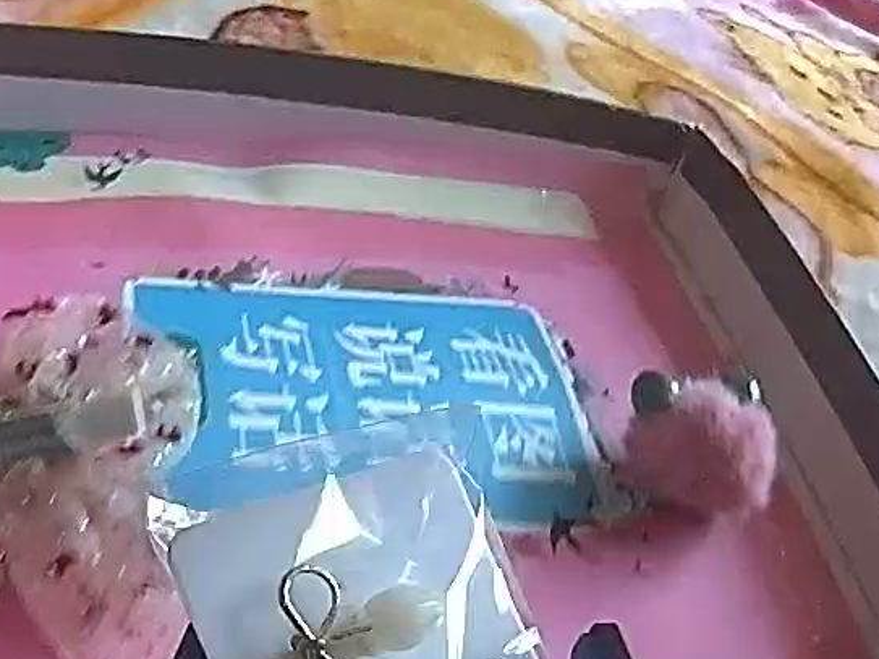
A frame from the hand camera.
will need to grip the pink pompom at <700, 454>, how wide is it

3.9 cm

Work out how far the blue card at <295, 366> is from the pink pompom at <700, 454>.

10.5 cm

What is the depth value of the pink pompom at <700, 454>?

23.8 cm

